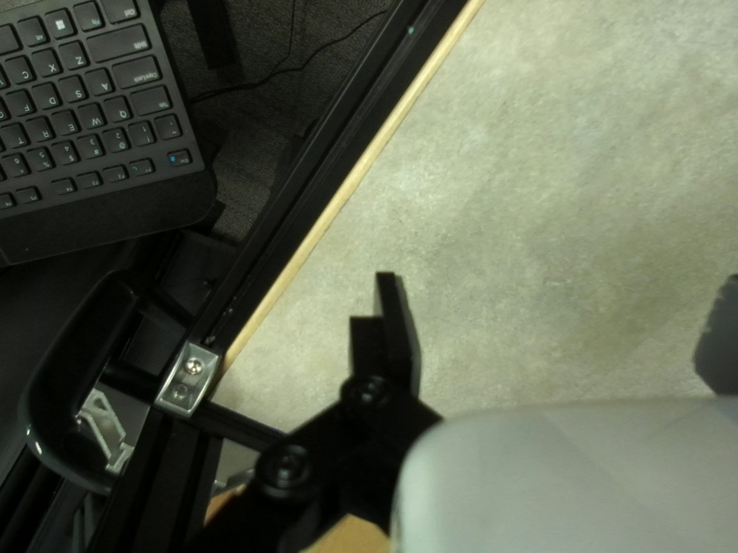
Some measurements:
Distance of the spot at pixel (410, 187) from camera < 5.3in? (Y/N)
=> N
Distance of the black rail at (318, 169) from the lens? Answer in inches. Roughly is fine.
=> Estimated at 9in.
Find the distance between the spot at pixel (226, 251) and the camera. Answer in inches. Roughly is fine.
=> 46in from the camera.
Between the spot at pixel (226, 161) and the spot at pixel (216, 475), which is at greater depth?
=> The spot at pixel (226, 161) is the farther one.
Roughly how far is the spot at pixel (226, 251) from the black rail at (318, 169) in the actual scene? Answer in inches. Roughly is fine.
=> Just about 39in.
